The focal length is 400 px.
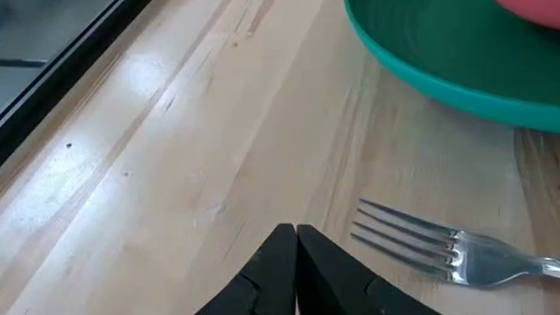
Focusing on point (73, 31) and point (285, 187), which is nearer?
point (285, 187)

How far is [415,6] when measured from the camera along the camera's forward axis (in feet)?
0.890

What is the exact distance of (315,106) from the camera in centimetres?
24.9

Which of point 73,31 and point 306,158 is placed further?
point 73,31

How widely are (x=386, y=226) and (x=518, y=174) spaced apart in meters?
0.065

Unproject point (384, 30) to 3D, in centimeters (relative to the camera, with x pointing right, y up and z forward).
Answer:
(6.3, 7.7, 24.7)

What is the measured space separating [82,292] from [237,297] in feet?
0.562

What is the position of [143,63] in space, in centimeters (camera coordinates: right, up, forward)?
(-11.4, 7.8, 33.4)

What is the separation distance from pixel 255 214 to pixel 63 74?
0.235 metres

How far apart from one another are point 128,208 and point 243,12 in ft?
0.672

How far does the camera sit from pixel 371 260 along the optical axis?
17.4 centimetres

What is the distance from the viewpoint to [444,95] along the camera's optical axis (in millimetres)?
178

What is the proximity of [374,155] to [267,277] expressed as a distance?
0.152 metres

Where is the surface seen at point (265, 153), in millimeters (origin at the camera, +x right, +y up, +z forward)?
(-8, 2, 233)

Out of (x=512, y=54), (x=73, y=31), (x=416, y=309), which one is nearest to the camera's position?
(x=416, y=309)

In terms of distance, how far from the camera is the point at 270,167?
226 millimetres

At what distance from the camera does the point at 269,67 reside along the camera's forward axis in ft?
0.946

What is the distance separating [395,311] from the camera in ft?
0.201

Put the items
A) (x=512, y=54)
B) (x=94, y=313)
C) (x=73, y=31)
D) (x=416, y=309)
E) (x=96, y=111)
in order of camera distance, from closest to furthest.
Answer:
(x=416, y=309), (x=94, y=313), (x=512, y=54), (x=96, y=111), (x=73, y=31)

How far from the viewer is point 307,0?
33.8 centimetres

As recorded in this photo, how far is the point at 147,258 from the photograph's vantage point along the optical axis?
20.4 centimetres

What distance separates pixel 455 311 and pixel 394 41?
0.158 m

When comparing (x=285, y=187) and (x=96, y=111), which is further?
(x=96, y=111)
